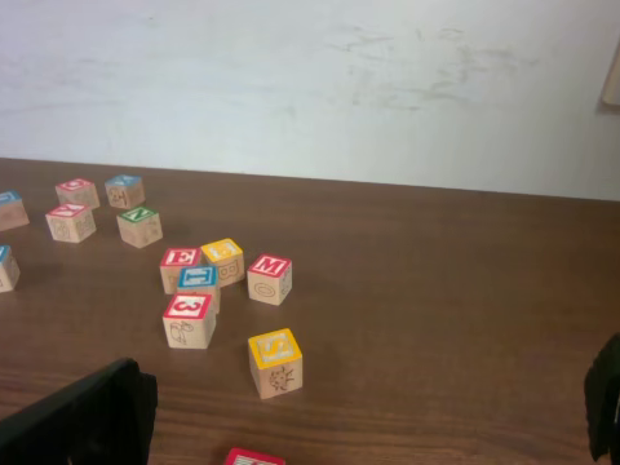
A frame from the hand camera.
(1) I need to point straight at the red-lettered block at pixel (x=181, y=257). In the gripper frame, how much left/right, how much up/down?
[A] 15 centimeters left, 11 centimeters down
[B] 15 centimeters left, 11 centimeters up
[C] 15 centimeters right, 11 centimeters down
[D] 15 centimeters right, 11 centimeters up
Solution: A
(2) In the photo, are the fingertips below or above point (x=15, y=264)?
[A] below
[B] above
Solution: A
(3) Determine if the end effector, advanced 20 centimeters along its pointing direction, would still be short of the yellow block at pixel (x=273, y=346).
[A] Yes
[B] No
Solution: B
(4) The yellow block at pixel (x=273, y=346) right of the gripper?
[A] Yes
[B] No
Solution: B
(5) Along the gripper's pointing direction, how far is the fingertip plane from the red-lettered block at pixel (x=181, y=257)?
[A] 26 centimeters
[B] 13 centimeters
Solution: A
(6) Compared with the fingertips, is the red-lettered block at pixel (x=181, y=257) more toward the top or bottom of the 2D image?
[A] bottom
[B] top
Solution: B
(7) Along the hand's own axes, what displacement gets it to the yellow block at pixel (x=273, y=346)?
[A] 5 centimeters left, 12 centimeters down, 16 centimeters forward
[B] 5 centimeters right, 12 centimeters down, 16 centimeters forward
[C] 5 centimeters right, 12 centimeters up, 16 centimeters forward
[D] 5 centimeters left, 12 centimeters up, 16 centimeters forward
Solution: A
